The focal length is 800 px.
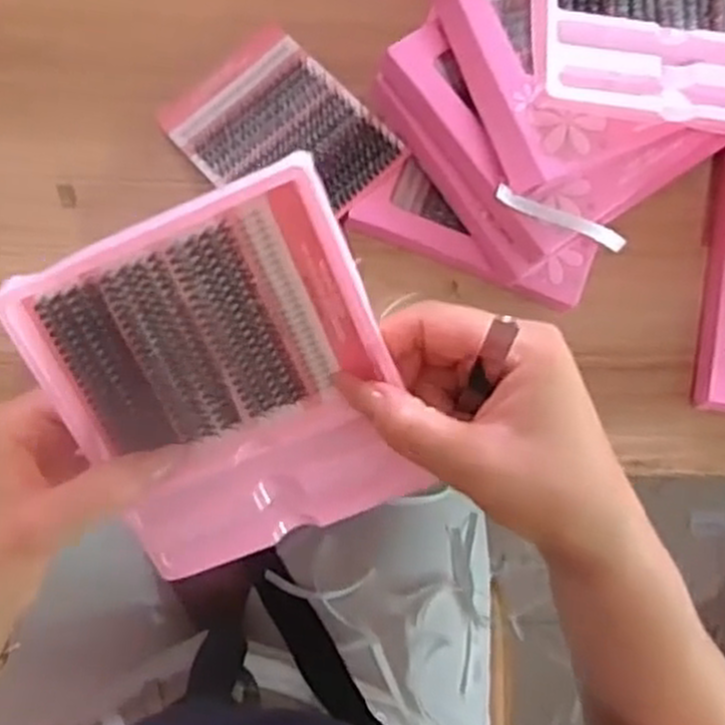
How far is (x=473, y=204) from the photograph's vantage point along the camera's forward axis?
45.6 cm

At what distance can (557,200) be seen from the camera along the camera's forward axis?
43.9 centimetres

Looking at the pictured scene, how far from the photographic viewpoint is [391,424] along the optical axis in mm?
321

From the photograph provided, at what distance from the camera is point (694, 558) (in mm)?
1335

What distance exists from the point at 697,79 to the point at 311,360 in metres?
0.251

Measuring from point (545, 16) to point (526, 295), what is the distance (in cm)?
14.8

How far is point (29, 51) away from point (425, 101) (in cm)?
24.1

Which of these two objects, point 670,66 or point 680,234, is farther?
point 680,234

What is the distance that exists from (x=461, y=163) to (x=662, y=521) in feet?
3.358

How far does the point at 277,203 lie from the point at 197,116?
0.200 metres

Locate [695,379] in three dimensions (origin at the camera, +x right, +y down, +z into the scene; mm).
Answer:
(185, 9, 500)

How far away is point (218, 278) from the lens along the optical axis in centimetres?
31.4

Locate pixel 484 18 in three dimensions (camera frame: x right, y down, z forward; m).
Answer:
(0.059, -0.177, 0.424)

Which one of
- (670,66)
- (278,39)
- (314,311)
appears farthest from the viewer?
(278,39)

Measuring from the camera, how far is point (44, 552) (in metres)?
0.302

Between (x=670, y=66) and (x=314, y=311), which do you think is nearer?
(x=314, y=311)

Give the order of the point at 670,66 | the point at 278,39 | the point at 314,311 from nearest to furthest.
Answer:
the point at 314,311, the point at 670,66, the point at 278,39

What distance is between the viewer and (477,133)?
43.0 centimetres

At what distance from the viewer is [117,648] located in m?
0.625

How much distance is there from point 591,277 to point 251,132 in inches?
8.42

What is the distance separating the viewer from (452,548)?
675 millimetres

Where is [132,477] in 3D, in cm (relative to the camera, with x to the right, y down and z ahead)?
(-9.5, 4.7, 31.7)
